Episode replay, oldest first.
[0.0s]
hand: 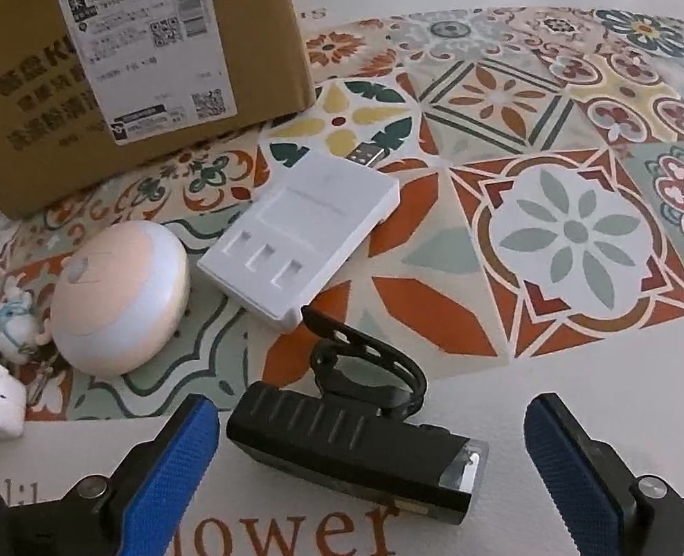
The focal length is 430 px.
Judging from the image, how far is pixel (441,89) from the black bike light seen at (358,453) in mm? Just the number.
206
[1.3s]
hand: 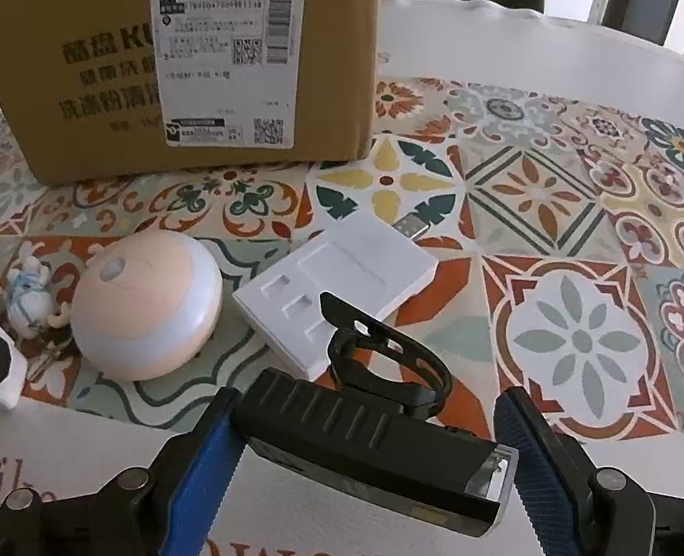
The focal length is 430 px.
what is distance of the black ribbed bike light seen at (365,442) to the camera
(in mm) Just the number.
95
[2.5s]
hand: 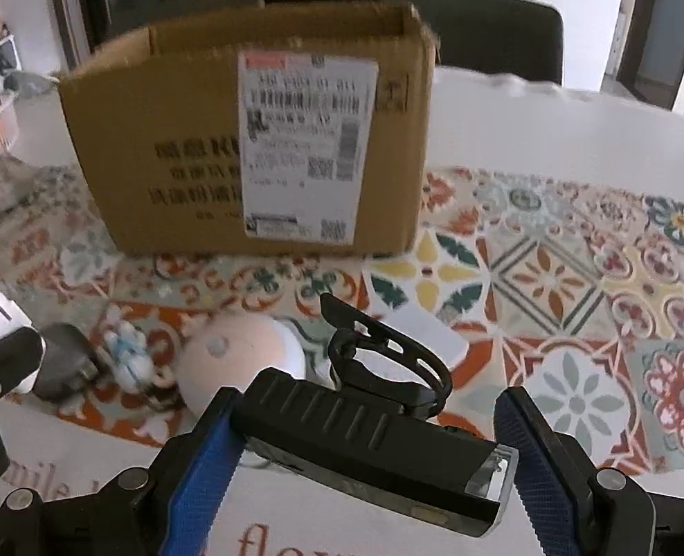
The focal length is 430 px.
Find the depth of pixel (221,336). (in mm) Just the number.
224
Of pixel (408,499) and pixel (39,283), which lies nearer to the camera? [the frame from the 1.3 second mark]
pixel (408,499)
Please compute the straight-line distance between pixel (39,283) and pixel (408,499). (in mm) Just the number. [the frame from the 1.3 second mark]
196
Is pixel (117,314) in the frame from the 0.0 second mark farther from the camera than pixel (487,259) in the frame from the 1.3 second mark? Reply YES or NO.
NO
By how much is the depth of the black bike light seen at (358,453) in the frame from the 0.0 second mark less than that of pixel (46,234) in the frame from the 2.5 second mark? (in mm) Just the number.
246
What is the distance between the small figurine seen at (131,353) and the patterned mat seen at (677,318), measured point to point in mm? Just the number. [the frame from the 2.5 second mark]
384
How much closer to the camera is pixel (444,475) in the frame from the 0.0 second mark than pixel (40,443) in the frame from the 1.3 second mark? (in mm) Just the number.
49
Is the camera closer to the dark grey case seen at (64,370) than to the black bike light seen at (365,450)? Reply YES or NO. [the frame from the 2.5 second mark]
NO
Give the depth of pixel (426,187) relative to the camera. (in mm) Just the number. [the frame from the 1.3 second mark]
237
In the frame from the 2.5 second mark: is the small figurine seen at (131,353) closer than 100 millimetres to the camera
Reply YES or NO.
NO
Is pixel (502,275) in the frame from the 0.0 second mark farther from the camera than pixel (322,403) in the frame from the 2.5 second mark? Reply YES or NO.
YES
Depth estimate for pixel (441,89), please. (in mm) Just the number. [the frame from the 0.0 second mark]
228
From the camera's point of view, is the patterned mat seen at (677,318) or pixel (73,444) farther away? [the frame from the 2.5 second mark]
patterned mat seen at (677,318)
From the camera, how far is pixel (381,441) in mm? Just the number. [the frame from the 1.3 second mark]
95
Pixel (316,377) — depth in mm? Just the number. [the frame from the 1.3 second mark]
157
